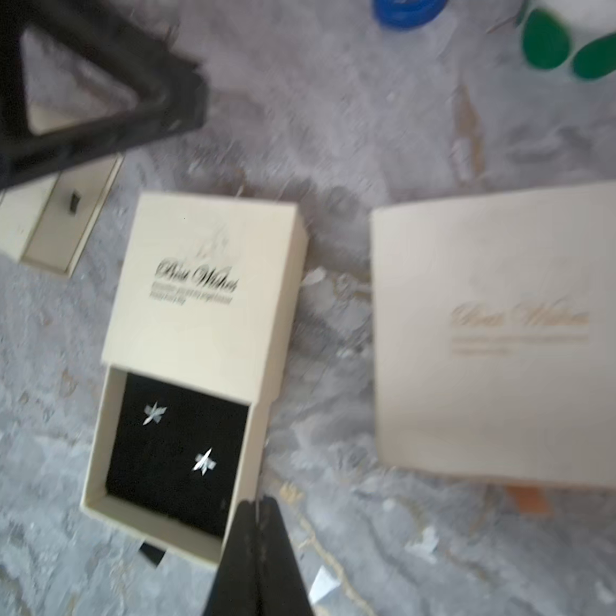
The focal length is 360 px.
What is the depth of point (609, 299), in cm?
11.6
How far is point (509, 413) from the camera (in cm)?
11.9
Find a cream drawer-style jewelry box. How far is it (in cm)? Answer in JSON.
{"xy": [211, 276], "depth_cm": 15.9}
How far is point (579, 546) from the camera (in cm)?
13.7
